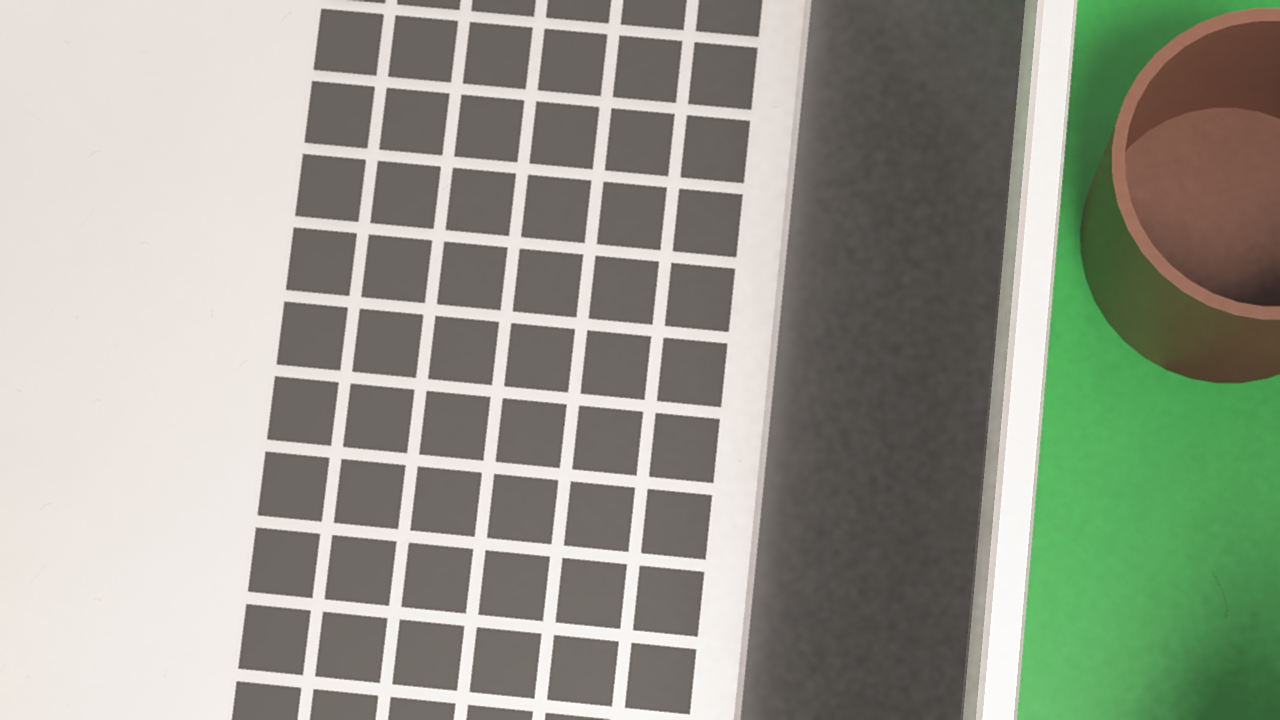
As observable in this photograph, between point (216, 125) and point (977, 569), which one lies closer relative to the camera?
point (977, 569)

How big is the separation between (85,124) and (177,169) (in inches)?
1.04

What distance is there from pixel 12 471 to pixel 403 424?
98 mm

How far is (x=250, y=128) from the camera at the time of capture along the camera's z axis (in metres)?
0.845

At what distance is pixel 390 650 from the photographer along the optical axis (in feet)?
2.689

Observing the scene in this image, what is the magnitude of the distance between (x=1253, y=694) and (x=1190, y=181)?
0.129 meters

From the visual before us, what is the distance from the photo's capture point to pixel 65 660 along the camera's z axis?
822 millimetres

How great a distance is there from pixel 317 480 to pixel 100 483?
54 millimetres

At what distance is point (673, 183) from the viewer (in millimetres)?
838

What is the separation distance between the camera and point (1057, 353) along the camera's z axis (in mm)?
838

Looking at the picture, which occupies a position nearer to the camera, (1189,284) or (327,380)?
(1189,284)

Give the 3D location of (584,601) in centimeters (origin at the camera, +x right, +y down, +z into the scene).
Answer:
(-1.4, 5.9, 81.9)

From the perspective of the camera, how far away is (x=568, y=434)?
0.828 m

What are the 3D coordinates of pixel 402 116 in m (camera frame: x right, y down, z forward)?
(-0.060, -0.061, 0.843)

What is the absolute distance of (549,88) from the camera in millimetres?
843

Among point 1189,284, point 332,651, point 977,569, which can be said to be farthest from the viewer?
point 332,651

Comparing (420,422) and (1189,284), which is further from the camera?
(420,422)

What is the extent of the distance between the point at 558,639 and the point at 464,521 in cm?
3.7

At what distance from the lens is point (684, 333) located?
32.72 inches

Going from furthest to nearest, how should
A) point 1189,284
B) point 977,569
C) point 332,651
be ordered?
point 332,651 > point 1189,284 > point 977,569

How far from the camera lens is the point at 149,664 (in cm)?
82.1

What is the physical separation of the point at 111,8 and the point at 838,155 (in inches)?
7.74

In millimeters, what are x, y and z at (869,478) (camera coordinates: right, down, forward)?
(49, 25, 721)
